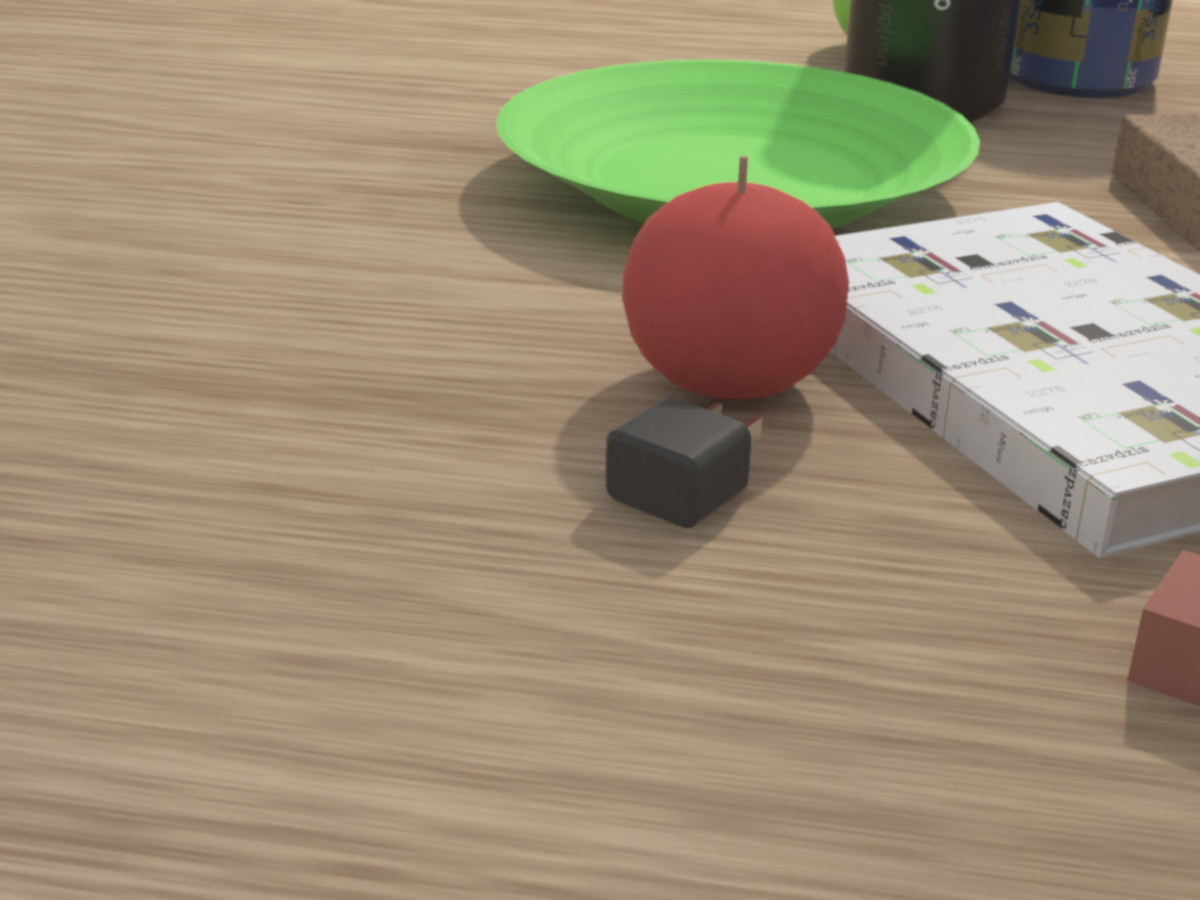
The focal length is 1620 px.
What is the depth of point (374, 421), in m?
0.453
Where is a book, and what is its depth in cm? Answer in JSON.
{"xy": [1041, 362], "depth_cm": 45.2}
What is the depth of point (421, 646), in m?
0.360
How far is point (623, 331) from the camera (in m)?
0.509
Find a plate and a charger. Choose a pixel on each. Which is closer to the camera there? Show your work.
Plate: pixel (731, 117), depth ≈ 68.0 cm
Charger: pixel (679, 460), depth ≈ 39.7 cm
Depths: 39.7 < 68.0
Answer: charger
